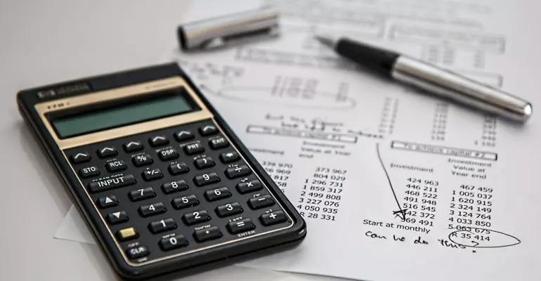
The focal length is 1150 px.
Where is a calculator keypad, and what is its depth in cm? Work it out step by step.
Location: (174, 192)
Edge pixels: (77, 175), (288, 217)
Span in pixels = √((288 − 77)² + (217 − 175)²) = 215 px
Physical span ≈ 8.1 cm
Depth = focal length × physical span ÷ span in pixels = 1150 × 8.1 ÷ 215 = 43.3 cm
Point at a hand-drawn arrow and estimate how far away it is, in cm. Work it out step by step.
Location: (400, 210)
Edge pixels: (376, 143), (403, 220)
Span in pixels = √((403 − 376)² + (220 − 143)²) = 82 px
Physical span ≈ 3.2 cm
Depth = focal length × physical span ÷ span in pixels = 1150 × 3.2 ÷ 82 = 44.9 cm
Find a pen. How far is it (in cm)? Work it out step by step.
Location: (431, 79)
Edge pixels: (315, 37), (530, 115)
Span in pixels = √((530 − 315)² + (115 − 37)²) = 229 px
Physical span ≈ 10.2 cm
Depth = focal length × physical span ÷ span in pixels = 1150 × 10.2 ÷ 229 = 51.2 cm
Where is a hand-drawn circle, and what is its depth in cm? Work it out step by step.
Location: (485, 246)
Edge pixels: (448, 236), (520, 241)
Span in pixels = √((520 − 448)² + (241 − 236)²) = 72 px
Physical span ≈ 2.7 cm
Depth = focal length × physical span ÷ span in pixels = 1150 × 2.7 ÷ 72 = 43.1 cm
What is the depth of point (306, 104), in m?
0.513
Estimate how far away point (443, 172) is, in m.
0.464
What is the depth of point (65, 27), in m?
0.577
